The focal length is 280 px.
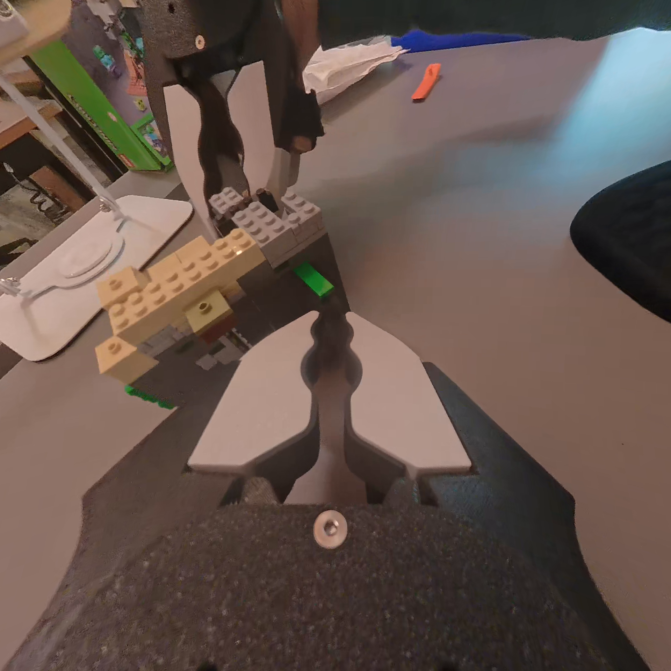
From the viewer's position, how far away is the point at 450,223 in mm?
231

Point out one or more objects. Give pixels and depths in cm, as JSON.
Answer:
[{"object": "green box", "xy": [98, 109], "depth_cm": 35.7}, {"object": "grey table", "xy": [472, 254], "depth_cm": 21.0}, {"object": "green plate", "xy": [313, 280], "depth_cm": 12.9}]

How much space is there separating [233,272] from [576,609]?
0.13 meters

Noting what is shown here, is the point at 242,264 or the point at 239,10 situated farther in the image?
the point at 239,10

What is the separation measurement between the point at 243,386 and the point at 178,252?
0.09 meters

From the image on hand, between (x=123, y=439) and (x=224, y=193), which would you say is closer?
(x=224, y=193)

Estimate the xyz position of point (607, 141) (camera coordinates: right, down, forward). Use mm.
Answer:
(230, -164, 238)

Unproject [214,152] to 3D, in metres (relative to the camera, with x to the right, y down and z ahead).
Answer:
(-0.080, -0.121, 0.187)

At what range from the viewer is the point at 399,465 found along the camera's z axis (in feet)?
0.21

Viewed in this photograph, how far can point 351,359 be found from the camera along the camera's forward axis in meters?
0.10

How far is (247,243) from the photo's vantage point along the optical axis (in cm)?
11.5

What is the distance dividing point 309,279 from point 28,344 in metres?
0.31

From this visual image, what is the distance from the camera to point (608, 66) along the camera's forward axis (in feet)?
0.96

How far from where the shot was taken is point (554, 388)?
0.15 metres

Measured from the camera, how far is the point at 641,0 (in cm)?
17.7

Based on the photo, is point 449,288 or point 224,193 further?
point 449,288

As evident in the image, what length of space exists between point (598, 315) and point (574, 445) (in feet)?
0.27

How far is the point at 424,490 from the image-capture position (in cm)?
6.1
